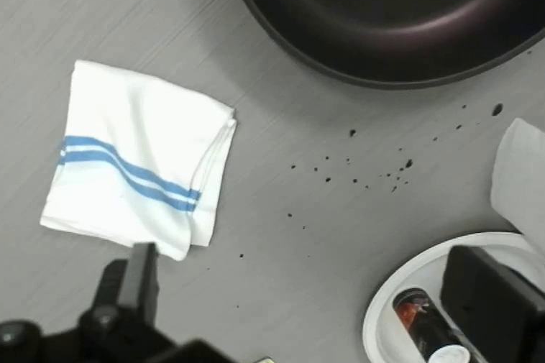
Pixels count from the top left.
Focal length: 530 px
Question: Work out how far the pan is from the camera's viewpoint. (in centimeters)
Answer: 43 centimetres

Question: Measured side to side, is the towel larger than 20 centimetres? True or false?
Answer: false

